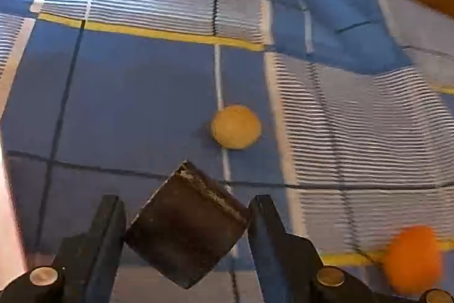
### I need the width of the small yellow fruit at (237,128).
2.7 cm.

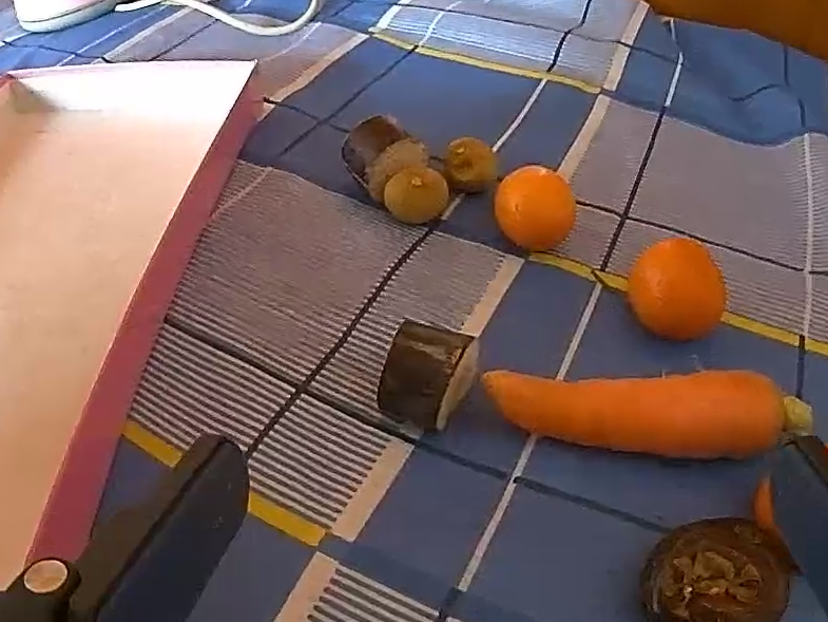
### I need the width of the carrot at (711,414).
2.4 cm.

